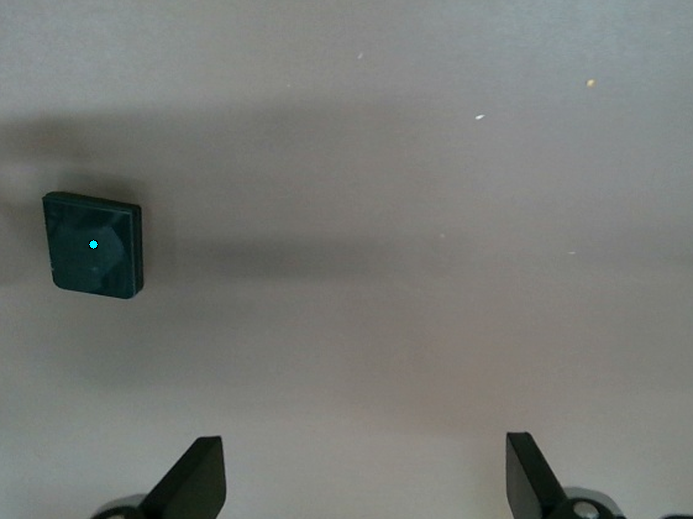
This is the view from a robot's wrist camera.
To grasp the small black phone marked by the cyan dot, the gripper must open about seventy-six millimetres.
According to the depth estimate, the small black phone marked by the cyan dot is three hundred ninety-five millimetres from the camera.
